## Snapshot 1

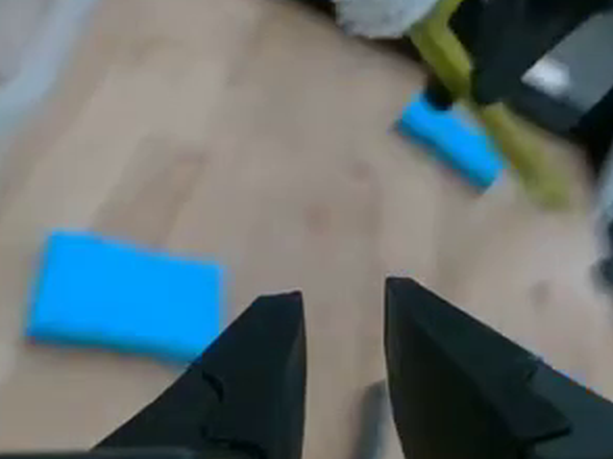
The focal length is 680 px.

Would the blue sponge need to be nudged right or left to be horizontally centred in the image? Right
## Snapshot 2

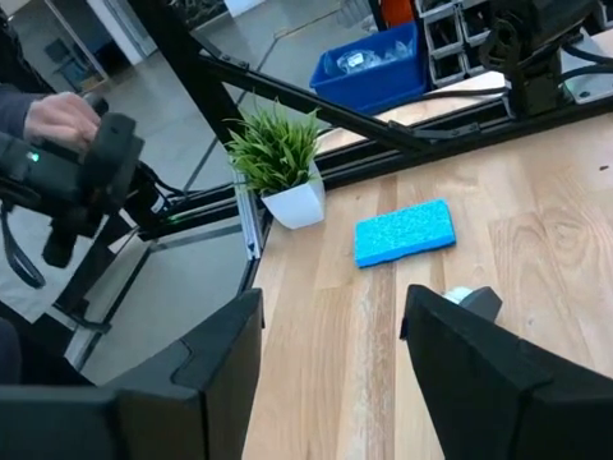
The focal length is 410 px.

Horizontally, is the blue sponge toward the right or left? Right
